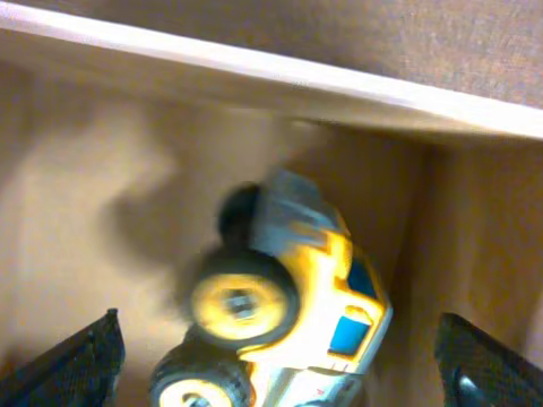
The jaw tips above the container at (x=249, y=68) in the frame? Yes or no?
no
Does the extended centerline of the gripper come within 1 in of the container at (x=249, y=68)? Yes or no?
no
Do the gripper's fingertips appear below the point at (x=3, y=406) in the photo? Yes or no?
no
